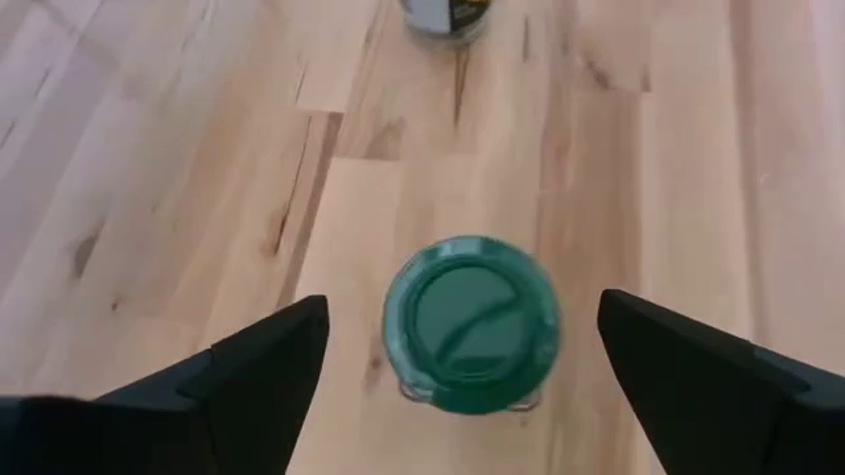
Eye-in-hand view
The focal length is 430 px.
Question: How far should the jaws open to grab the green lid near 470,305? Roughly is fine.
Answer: Roughly 0.04 m

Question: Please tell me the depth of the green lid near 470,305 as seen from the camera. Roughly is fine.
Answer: Roughly 0.11 m

